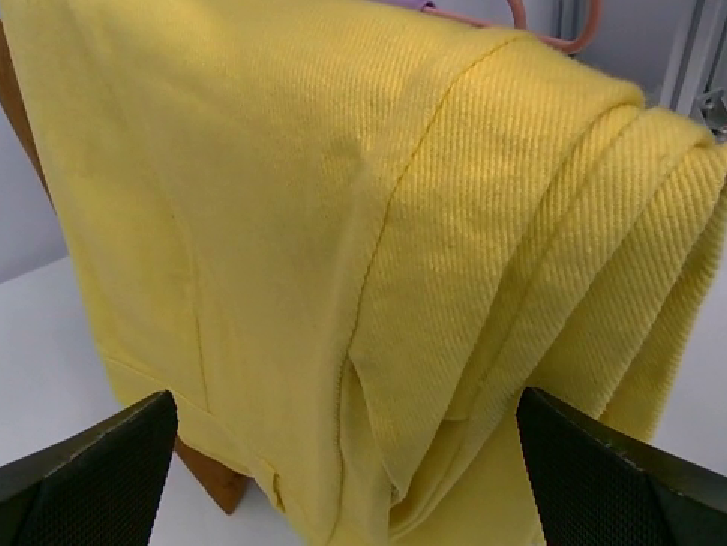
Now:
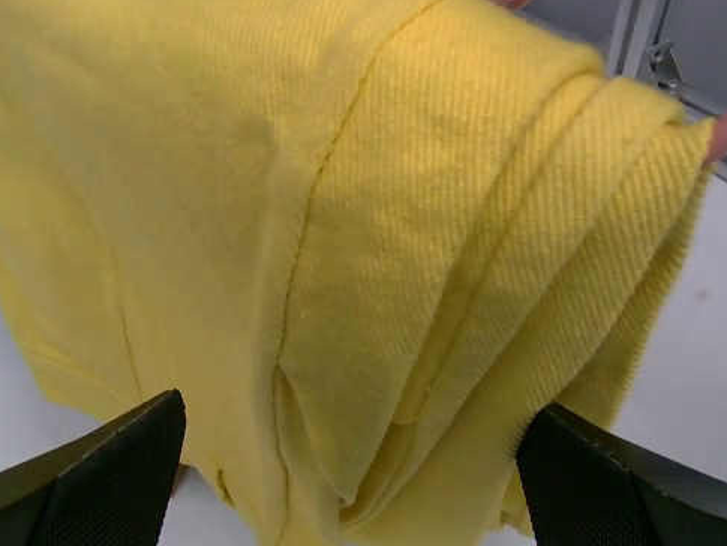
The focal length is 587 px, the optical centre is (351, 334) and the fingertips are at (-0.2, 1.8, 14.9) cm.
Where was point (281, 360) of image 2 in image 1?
[350, 350]
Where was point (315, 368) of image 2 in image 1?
[381, 356]
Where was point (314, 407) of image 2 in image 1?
[377, 394]
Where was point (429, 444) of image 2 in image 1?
[479, 441]
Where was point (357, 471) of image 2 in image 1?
[412, 461]
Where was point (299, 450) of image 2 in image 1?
[358, 442]
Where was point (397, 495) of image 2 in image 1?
[445, 499]
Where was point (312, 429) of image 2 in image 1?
[374, 416]
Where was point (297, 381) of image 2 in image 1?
[364, 370]
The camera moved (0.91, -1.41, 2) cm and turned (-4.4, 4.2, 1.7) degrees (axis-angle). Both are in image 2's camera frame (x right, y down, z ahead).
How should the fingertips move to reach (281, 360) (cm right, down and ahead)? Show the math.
Same point in image 1: (350, 350)
Lens distortion: small
Corrected for the turn = (350, 350) rotated by (4.4, -4.2, -1.7) degrees = (307, 306)
Disparity in y = 306 - 360 = -54 px
Pixels from centre = 306 - 334 = -28 px
Depth = (focal length · move down - pixels from centre · move ahead) / disparity = (587 · (-1.41) - (-28) · 2) / (-54) = (-827.67 - (-56)) / (-54) = -771.67 / (-54) = 14.3 cm
Right of the camera = (x - centre x) · depth / focal length = (281 - 351) · 14.3 / 587 = -1.7 cm
Down from the camera = (y - centre y) · depth / focal length = (360 - 334) · 14.3 / 587 = 0.6 cm
From the fingertips = (right, down, depth) - fingertips = (-1.7, 0.6, 14.3) - (-0.2, 1.8, 14.9) = (-1.5, -1.2, -0.6) cm
Between the fingers? maybe
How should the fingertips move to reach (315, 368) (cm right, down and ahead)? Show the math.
Same point in image 1: (381, 356)
Lens distortion: small
Corrected for the turn = (381, 356) rotated by (4.4, -4.2, -1.7) degrees = (338, 311)
Disparity in y = 311 - 368 = -57 px
Pixels from centre = 311 - 334 = -23 px
Depth = (focal length · move down - pixels from centre · move ahead) / disparity = (587 · (-1.41) - (-23) · 2) / (-57) = (-827.67 - (-46)) / (-57) = -781.67 / (-57) = 13.7 cm
Right of the camera = (x - centre x) · depth / focal length = (315 - 351) · 13.7 / 587 = -0.8 cm
Down from the camera = (y - centre y) · depth / focal length = (368 - 334) · 13.7 / 587 = 0.8 cm
From the fingertips = (right, down, depth) - fingertips = (-0.8, 0.8, 13.7) - (-0.2, 1.8, 14.9) = (-0.6, -1.0, -1.2) cm
Between the fingers? maybe
